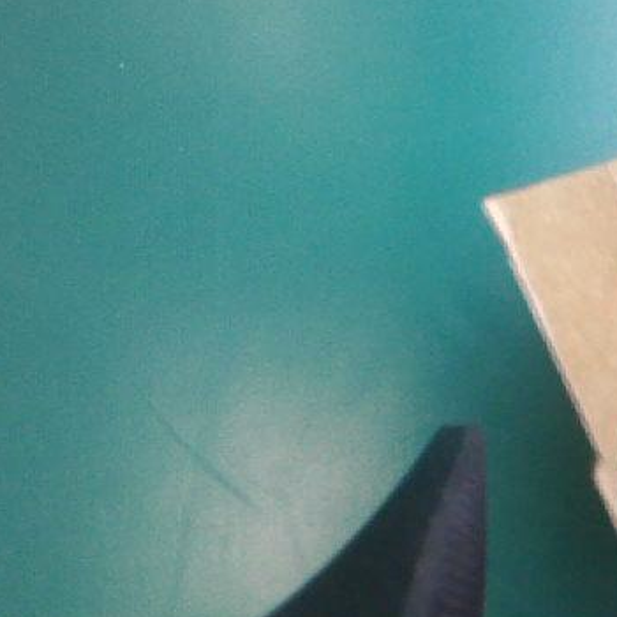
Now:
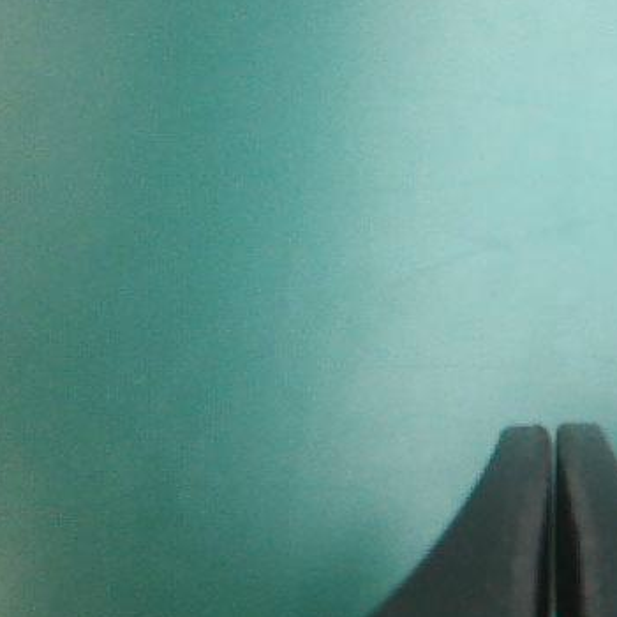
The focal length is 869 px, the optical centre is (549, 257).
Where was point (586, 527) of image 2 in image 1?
on the gripper
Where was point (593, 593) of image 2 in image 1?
on the gripper
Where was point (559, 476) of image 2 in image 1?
on the gripper
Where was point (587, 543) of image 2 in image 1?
on the gripper
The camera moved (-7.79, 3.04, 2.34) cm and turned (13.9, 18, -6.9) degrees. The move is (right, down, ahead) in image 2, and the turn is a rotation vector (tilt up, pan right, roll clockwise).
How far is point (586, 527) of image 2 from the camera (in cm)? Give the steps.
Match in image 1: it moves with the camera, so can't triangulate
Depth by eye ≈ 8.8 cm
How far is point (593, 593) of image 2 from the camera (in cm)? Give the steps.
Match in image 1: it moves with the camera, so can't triangulate
Depth by eye ≈ 7.7 cm
